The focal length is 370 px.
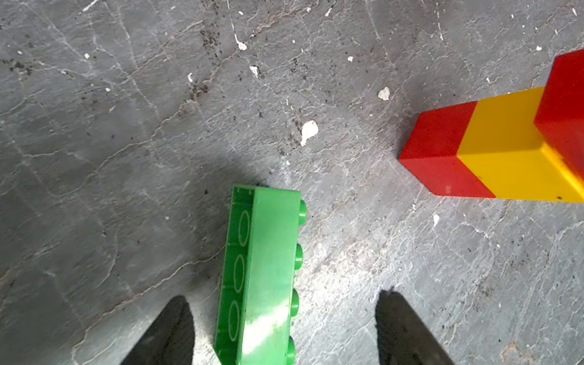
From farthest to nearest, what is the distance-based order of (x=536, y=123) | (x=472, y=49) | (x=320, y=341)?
1. (x=472, y=49)
2. (x=320, y=341)
3. (x=536, y=123)

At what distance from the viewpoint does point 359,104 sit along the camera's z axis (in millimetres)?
193

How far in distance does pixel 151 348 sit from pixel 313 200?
111mm

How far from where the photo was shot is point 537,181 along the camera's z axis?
5.91 inches

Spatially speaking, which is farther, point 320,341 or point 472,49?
point 472,49

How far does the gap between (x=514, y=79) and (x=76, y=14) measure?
0.848 feet

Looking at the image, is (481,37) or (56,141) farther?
(481,37)

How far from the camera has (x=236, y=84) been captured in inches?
6.52

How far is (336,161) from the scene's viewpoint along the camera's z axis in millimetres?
188

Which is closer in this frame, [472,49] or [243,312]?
[243,312]

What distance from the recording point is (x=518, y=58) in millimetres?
247

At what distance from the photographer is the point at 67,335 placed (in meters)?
0.14

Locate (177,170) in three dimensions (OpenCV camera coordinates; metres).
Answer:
(-0.048, -0.006, 0.156)

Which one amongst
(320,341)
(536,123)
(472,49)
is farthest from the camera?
(472,49)

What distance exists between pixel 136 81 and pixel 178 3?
0.04 meters

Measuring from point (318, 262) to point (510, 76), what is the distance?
0.18 metres

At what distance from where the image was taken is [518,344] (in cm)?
24.2

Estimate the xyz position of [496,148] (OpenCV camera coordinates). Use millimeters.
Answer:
(82, -14, 151)

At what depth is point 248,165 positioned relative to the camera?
0.554 ft

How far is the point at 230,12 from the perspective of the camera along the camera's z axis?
16.3 centimetres

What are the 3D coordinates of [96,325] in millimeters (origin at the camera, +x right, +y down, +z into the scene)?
(-72, 48, 147)

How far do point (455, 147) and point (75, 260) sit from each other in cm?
16.3

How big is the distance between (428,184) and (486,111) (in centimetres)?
5.1
